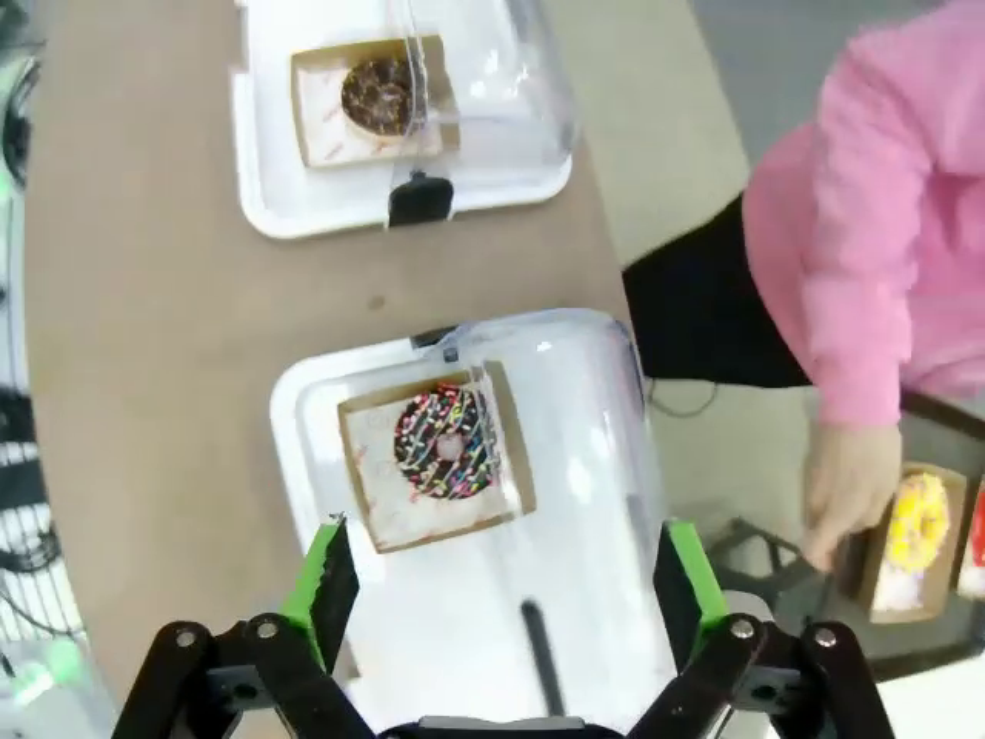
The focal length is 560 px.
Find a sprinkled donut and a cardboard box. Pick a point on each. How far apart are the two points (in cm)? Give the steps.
Sprinkled donut: pixel (439, 450), depth: about 44.8 cm
Cardboard box: pixel (402, 519), depth: about 45.4 cm
Gap across the image: about 6.8 cm
Depth gap = 45.4 - 44.8 = 0.6 cm
Straight-line distance = sqrt(gap across the image^2 + depth gap^2) = sqrt(6.8^2 + 0.6^2) = 6.8 cm
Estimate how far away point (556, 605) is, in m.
0.494
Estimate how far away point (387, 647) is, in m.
0.454
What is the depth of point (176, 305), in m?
0.441
